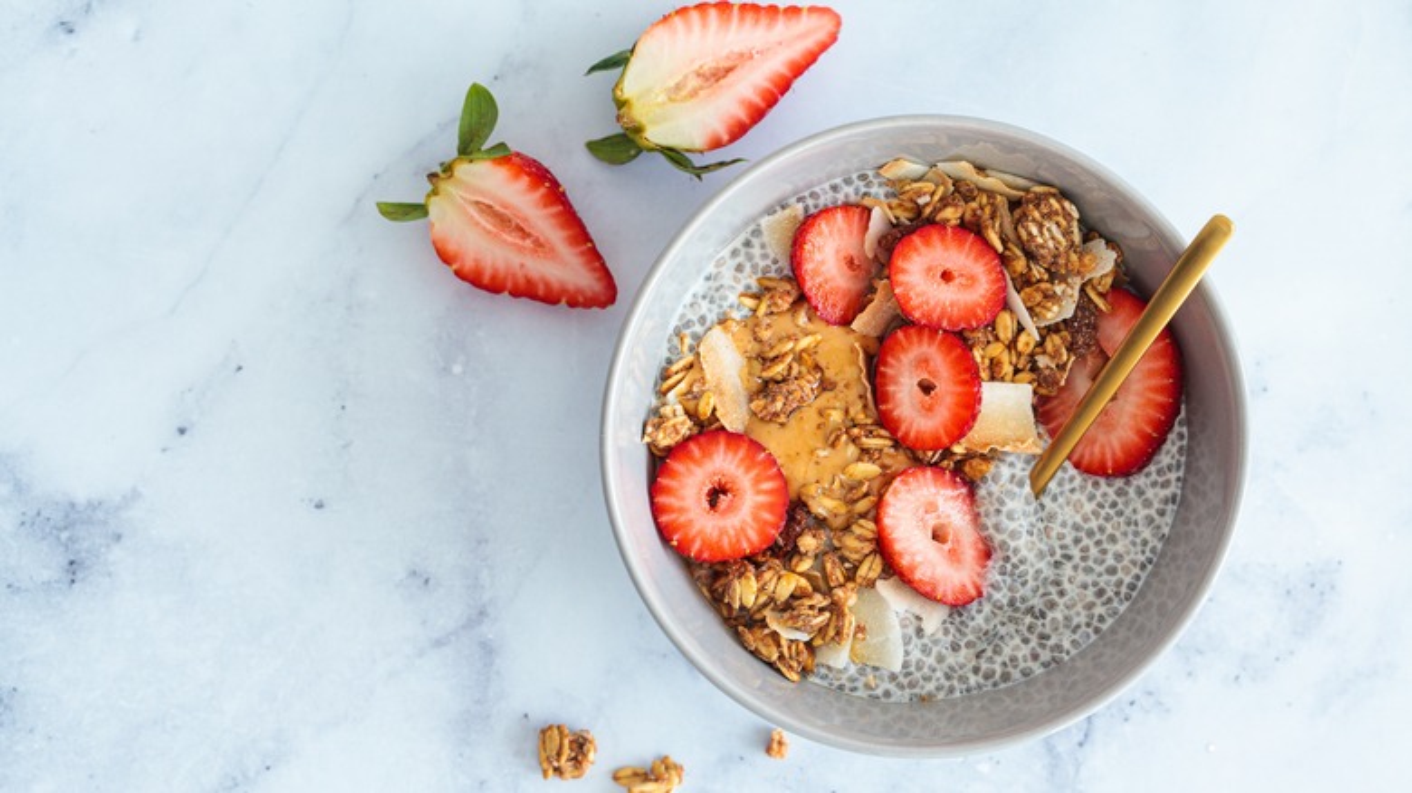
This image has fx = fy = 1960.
(1) Am I right that the sliced strawberry at pixel 507,219 is wider than 0.066 meters? (Y/N)
Solution: N
(2) Would a 0.02 meters slot accommodate the coconut flake at pixel 725,379 widthwise? (Y/N)
Solution: Y
(3) How far is it from the gold spoon at pixel 1135,346 over to the coconut flake at pixel 725,379, in meters?
Solution: 0.10 meters
(4) 0.062 meters: is the gray ceramic bowl wider than that? (Y/N)
Solution: Y
